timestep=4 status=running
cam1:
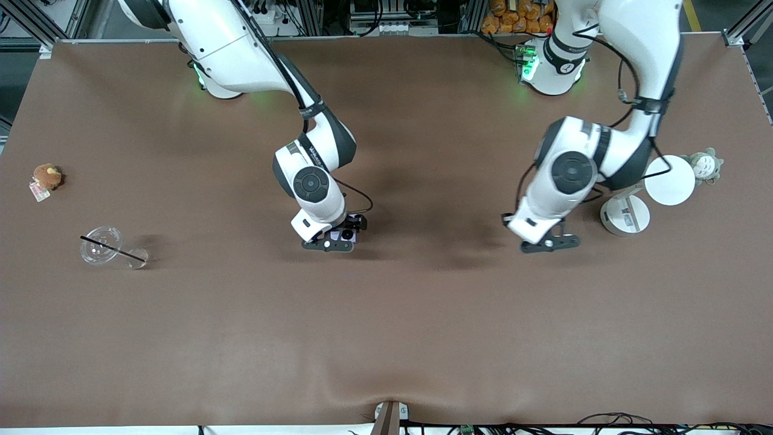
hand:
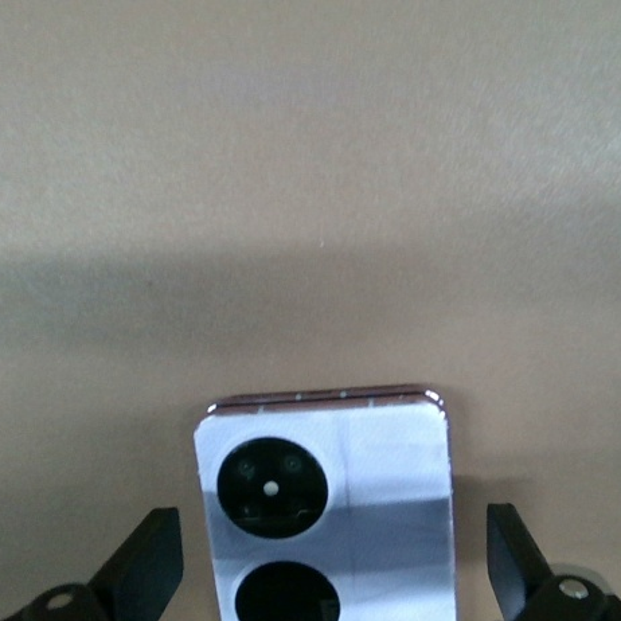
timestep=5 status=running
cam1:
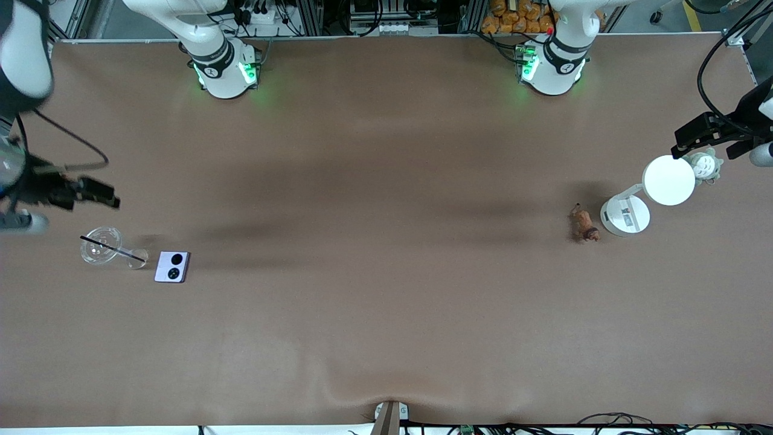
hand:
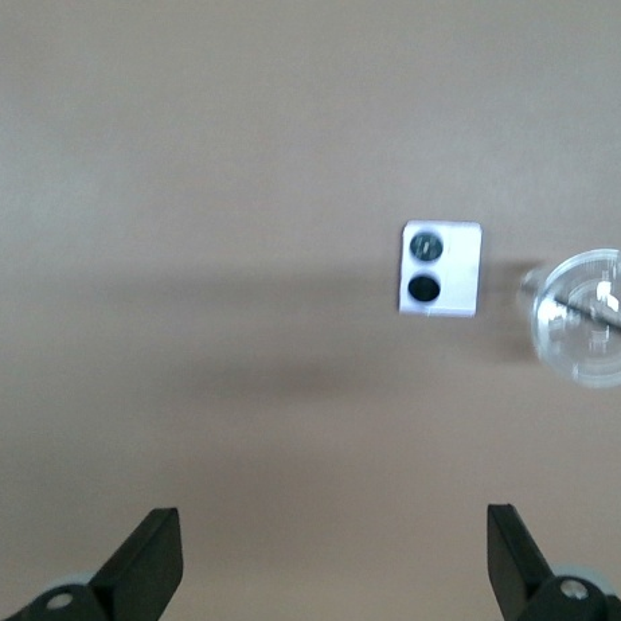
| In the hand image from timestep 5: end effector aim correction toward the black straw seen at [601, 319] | Right: 179 mm, up: 39 mm. |
